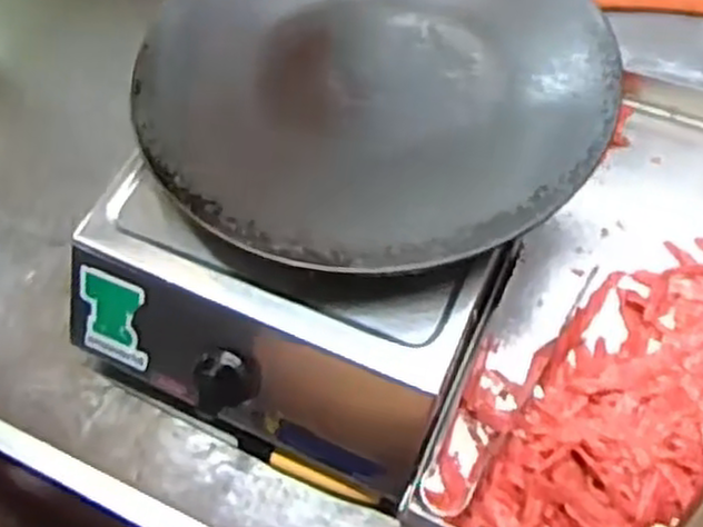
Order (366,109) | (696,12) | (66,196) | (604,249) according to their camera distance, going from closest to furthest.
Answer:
(366,109) → (604,249) → (66,196) → (696,12)

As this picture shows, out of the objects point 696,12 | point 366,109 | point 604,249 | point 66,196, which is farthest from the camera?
point 696,12

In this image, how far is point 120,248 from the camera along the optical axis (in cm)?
56.4

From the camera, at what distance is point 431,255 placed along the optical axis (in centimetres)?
49.8

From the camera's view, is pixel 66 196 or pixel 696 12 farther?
pixel 696 12

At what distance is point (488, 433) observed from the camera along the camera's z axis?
22.21 inches

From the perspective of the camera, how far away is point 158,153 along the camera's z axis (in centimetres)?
53.7

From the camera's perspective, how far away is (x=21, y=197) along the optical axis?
0.717 metres

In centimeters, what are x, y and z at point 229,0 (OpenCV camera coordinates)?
(-9.4, -20.5, 61.4)

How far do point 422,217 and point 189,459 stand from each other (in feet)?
0.838

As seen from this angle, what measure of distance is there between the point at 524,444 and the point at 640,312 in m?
0.133

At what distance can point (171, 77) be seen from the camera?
57.4 centimetres

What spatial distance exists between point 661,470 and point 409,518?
155 millimetres

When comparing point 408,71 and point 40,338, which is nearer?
point 408,71

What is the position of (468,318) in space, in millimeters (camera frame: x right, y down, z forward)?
(73, 34, 529)

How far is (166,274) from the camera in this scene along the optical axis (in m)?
0.548

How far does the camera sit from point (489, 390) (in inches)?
22.73

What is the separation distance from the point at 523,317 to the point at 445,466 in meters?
0.128

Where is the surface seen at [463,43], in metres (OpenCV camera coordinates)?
(0.080, -0.160, 0.595)

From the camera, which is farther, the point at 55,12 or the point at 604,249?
the point at 55,12

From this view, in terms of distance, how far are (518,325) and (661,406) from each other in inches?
4.17

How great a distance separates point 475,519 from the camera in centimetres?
53.2

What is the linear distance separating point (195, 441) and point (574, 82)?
374 mm
